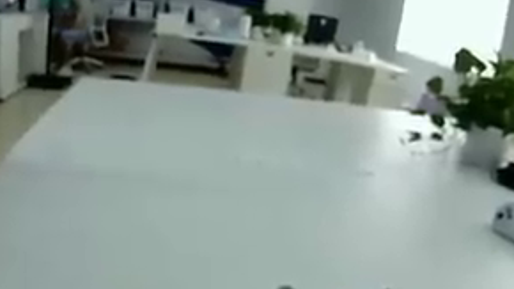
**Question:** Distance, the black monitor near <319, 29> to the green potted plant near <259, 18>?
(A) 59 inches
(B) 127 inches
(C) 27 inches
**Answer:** C

